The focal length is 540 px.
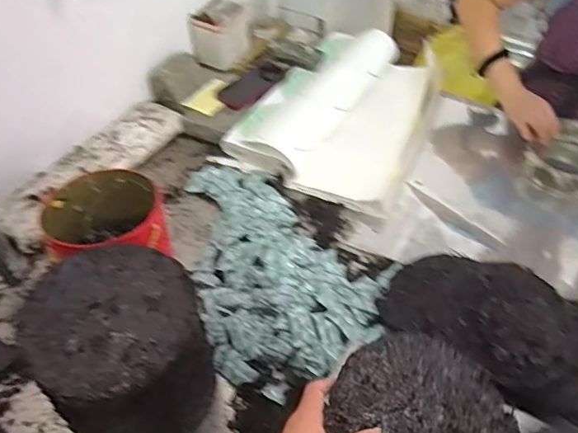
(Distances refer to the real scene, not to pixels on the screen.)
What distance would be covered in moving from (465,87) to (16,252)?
49.57 inches

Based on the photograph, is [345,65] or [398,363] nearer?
[398,363]

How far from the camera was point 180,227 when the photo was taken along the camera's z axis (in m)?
0.994

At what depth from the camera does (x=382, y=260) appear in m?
0.944

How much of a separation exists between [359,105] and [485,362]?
0.634m

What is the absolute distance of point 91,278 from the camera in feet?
2.199

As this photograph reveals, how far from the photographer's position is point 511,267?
2.672 ft

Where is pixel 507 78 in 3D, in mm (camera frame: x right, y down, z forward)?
(454, -285, 1112)

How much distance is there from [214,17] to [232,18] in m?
0.043

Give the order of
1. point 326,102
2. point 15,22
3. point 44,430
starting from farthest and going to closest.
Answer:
point 326,102 → point 15,22 → point 44,430

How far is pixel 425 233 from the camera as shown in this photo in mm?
988

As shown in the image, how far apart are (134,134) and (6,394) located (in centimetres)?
53.7

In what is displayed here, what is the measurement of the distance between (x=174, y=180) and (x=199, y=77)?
25.5 centimetres

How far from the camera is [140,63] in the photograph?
44.50 inches

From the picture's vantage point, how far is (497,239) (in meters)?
0.993

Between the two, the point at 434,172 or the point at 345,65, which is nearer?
the point at 434,172

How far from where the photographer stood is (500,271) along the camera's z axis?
0.815m

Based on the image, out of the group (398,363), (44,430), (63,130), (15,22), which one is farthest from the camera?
(63,130)

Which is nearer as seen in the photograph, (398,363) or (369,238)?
(398,363)

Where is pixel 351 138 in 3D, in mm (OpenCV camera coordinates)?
(129, -157, 1105)

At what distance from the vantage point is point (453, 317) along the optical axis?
771mm

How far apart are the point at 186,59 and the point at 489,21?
65.7 cm

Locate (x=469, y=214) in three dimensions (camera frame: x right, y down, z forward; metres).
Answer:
(0.354, -0.003, 1.040)
